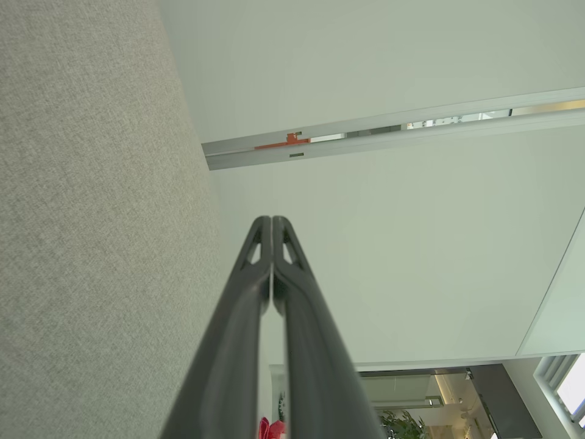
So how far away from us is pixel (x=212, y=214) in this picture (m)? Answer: ~0.411 m
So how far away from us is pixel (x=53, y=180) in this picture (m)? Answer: ~0.155 m
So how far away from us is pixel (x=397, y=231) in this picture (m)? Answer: ~0.883 m
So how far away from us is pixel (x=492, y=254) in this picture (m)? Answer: ~0.917 m
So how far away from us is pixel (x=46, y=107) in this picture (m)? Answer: ~0.152 m
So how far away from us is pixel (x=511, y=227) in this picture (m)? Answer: ~0.865 m
